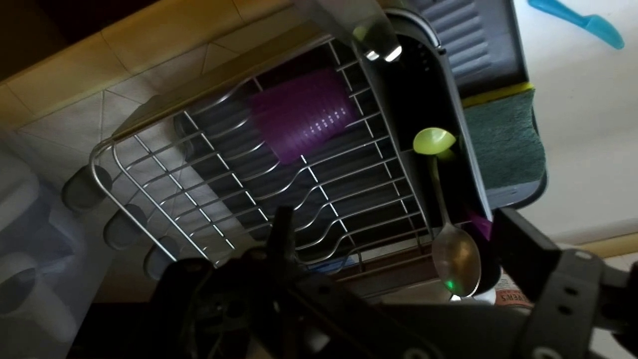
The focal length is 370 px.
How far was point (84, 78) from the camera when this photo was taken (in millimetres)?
432

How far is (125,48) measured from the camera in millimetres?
408

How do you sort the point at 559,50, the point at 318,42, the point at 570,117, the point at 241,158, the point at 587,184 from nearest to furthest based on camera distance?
the point at 318,42
the point at 241,158
the point at 559,50
the point at 570,117
the point at 587,184

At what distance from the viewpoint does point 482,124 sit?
37.4cm

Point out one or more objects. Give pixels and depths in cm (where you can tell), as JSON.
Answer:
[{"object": "yellow-green spoon", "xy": [433, 141], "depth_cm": 29.1}, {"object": "metal spoon", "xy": [456, 259], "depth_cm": 33.5}, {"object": "wire rack", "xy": [344, 215]}, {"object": "purple cup", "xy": [304, 117], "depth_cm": 33.2}]

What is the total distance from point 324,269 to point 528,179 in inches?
11.29

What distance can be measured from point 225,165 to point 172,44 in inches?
5.76

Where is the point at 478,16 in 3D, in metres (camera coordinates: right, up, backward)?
(0.144, 0.151, -0.335)

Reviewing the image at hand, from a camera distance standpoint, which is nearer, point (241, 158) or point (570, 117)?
point (241, 158)

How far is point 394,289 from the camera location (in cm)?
49.2

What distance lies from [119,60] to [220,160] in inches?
6.19

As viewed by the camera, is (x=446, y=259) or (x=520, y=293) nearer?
(x=446, y=259)

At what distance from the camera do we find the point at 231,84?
1.010ft

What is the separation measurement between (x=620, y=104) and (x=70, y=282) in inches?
34.92

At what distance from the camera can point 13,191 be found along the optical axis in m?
0.457

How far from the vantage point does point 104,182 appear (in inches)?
15.21

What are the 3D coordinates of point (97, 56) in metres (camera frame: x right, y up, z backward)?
(-0.254, 0.141, -0.414)

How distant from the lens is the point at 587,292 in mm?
91
